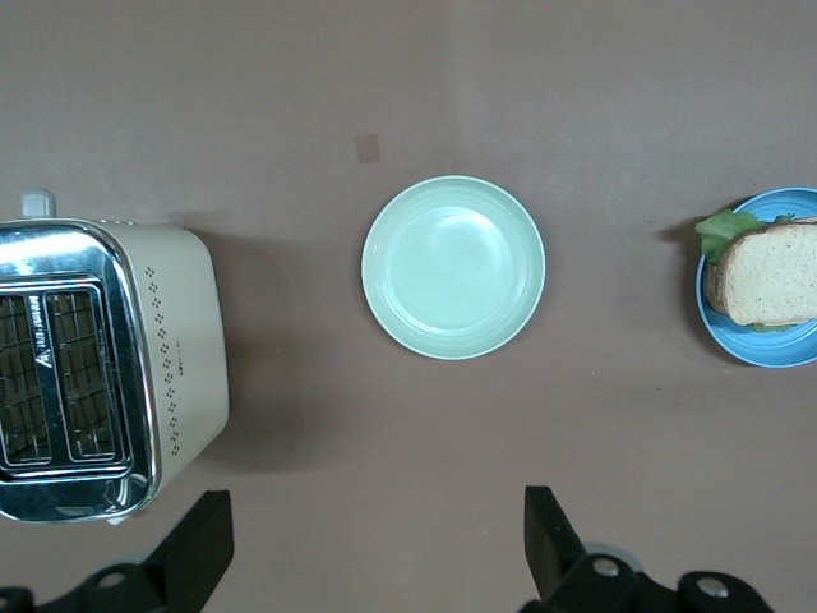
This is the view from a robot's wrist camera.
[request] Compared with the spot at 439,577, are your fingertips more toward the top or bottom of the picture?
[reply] top
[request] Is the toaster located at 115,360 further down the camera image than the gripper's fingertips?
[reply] no
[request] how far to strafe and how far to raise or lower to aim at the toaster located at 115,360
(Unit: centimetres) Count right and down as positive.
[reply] [-22.7, -0.3]
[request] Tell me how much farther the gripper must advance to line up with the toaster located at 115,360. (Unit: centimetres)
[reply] 22.9
